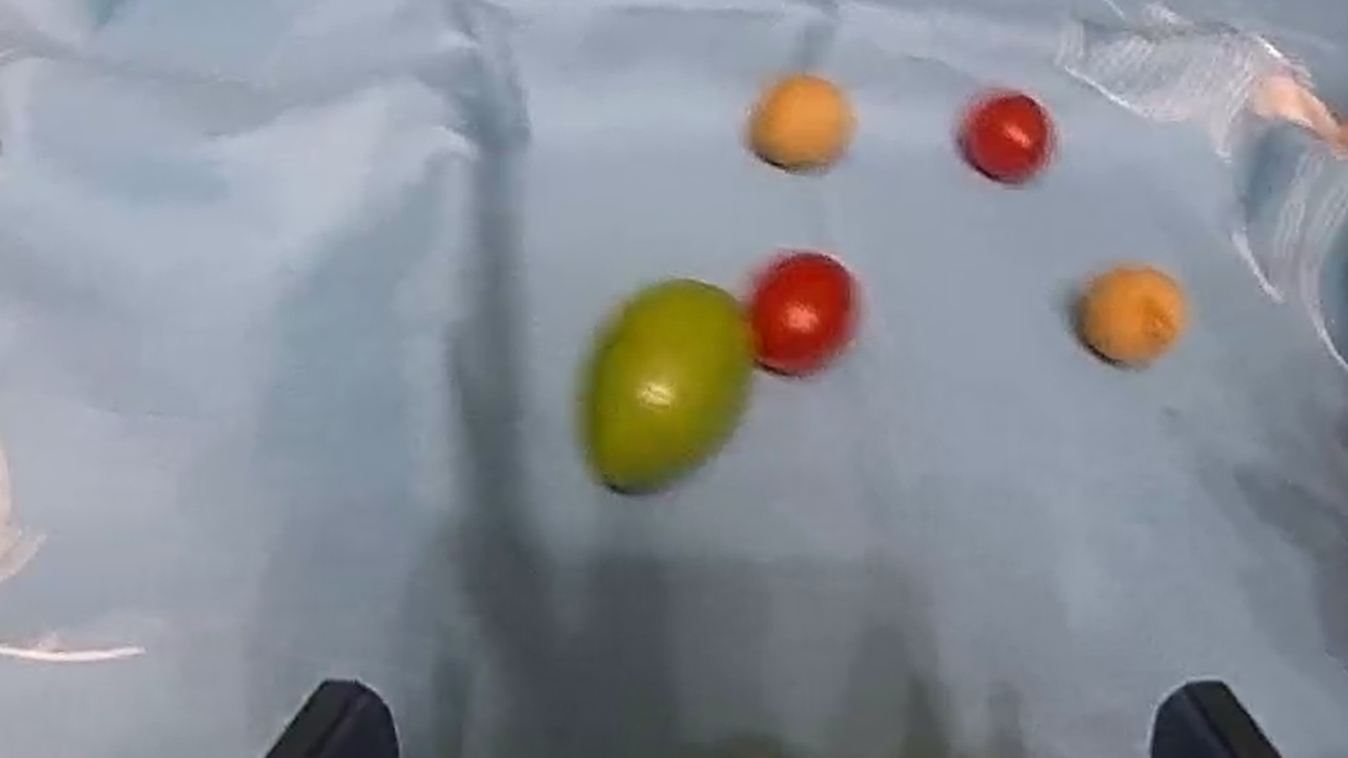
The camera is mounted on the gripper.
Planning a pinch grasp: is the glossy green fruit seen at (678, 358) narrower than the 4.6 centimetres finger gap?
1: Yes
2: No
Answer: 1
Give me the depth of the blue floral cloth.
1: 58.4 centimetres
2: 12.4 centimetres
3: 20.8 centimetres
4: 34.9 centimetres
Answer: 3
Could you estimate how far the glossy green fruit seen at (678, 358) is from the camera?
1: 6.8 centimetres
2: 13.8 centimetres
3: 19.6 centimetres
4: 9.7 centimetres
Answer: 3
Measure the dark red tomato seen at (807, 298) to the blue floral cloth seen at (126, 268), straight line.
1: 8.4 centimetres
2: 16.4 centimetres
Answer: 2
